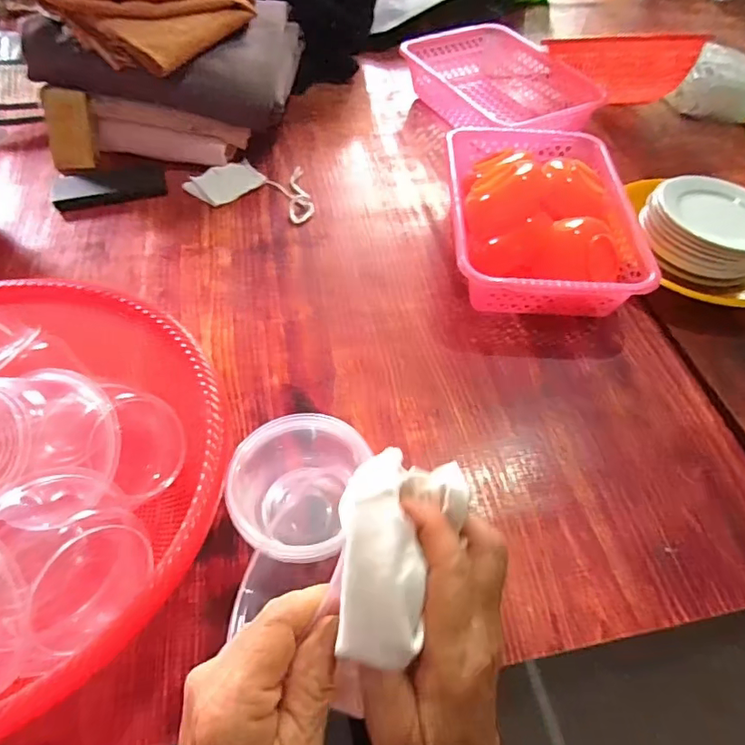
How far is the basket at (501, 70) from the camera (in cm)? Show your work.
Opposite edges: (412, 85), (600, 89)
Real span ≈ 31.3 cm
Span in the image = √((600 - 412)² + (89 - 85)²) = 188 px
Focal length ≈ 530 px
Distance from the camera = focal length · real span / span in the image = 530 · 31.3 / 188 = 88.2 cm
